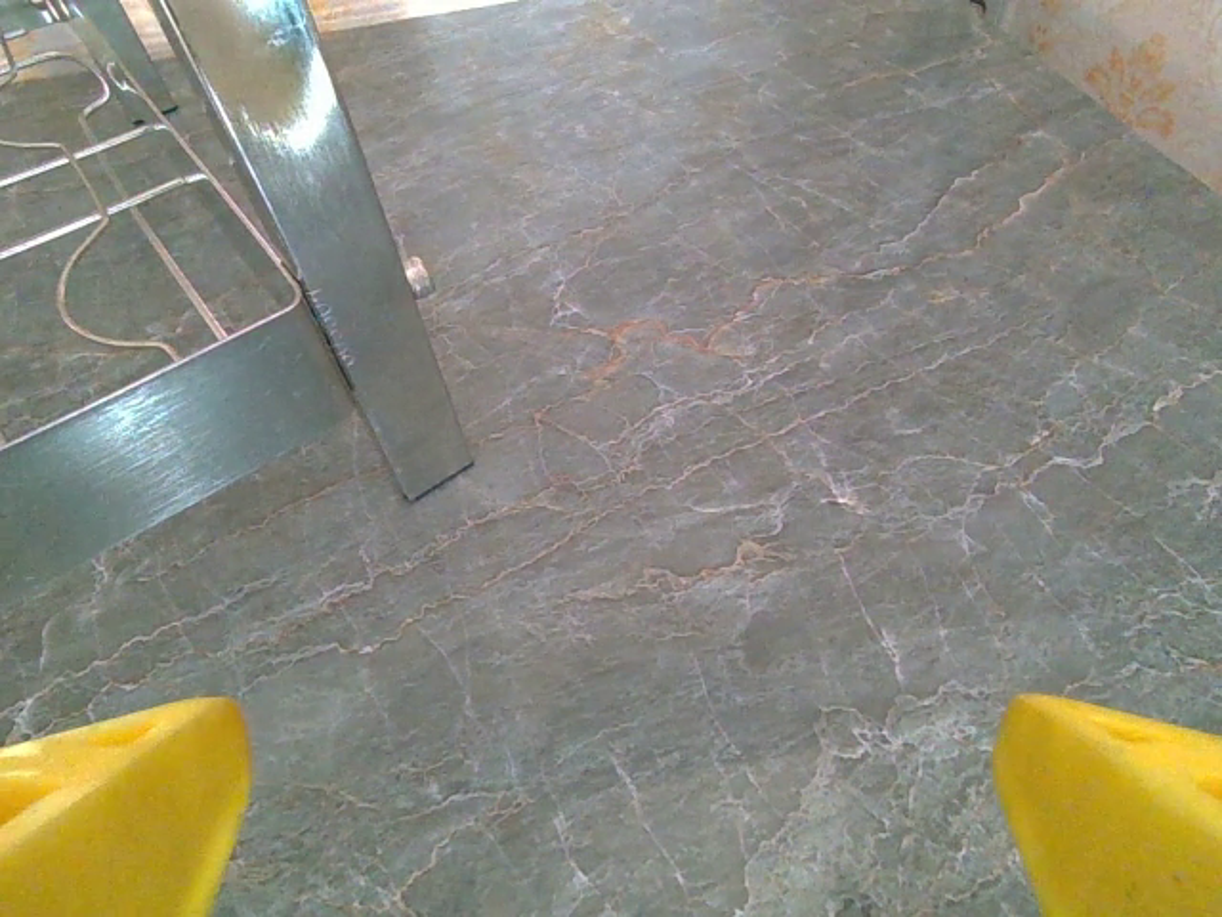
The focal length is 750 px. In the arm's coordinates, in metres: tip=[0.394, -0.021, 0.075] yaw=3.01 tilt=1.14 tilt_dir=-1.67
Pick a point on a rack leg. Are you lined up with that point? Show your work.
Rack leg: pixel (325, 230)
Where the gripper would land if lowered vertically: (648, 842)
Gap right in the picture ~ -0.053 m
Gap up in the picture ~ 0.090 m
Picture right, in the arm's axes = (cos(yaw), sin(yaw)) = (cos(3.01), sin(3.01)) = (-0.991, 0.131)
Picture up, in the arm's axes = (-sin(yaw), cos(yaw)) = (-0.131, -0.991)
Move = gap right * picture right + gap up * picture up = -0.053 * (-0.991, 0.131) + 0.090 * (-0.131, -0.991) = (0.041, -0.096) m
Target = tip + move = (0.394, -0.021) + (0.041, -0.096) = (0.435, -0.117) m
Length of the move = sqrt(0.041**2 + (-0.096)**2) = 0.104 m
Lined up (within 0.02 m)? 0.104 >= 0.02, so no
